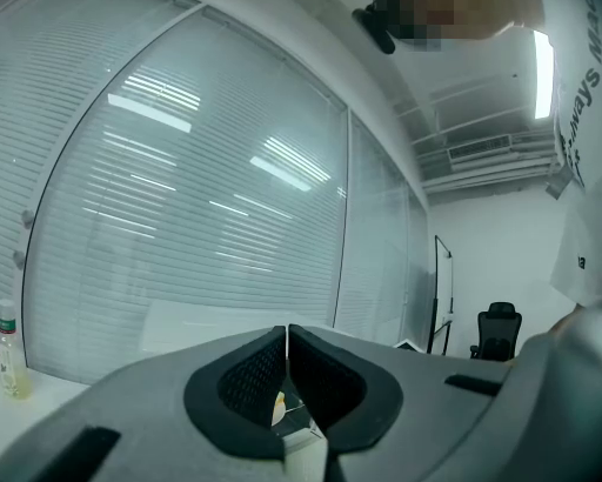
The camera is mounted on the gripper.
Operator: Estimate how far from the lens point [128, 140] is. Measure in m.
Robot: 0.303 metres
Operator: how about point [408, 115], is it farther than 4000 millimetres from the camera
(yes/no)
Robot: no
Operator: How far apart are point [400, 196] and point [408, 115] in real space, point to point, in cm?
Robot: 152.1 centimetres
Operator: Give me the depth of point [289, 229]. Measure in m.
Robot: 0.657 metres
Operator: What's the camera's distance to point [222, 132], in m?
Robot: 0.494 metres
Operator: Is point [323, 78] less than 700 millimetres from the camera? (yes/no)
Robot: no
